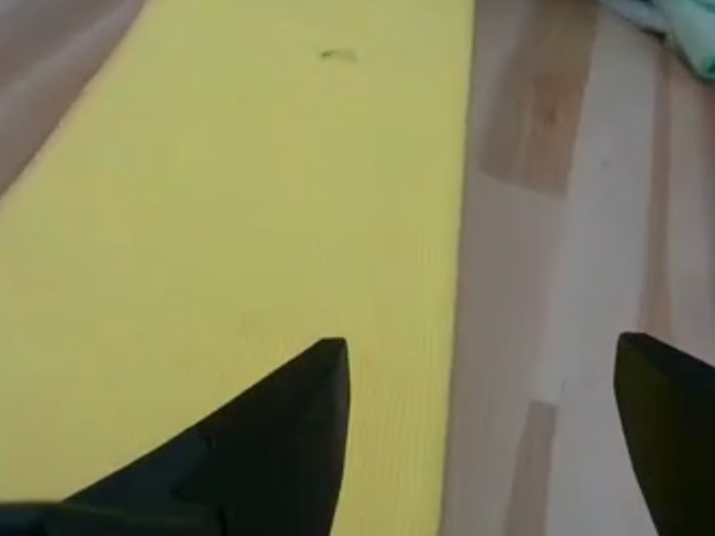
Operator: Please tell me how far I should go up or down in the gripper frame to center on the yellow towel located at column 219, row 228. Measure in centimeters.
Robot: Move the gripper 2.1 cm down.
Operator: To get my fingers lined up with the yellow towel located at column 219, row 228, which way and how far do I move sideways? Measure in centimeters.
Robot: I'd say 7.8 cm left.
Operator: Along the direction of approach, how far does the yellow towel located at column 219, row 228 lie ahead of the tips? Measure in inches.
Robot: About 5.1 in, forward only.
